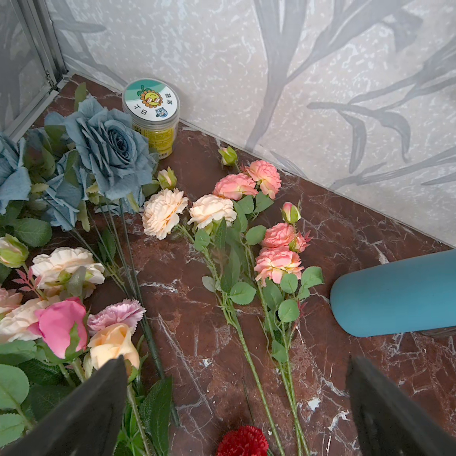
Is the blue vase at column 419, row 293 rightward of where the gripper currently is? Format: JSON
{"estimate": true}
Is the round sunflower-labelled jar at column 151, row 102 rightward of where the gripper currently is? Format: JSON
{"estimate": false}
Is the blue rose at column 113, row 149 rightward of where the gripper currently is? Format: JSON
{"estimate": false}
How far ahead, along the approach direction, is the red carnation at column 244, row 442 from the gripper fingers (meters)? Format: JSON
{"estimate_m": 0.099}
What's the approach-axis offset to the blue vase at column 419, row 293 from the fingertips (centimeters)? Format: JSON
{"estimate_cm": 17.5}
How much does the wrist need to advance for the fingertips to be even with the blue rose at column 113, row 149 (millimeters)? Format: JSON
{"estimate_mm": 219}
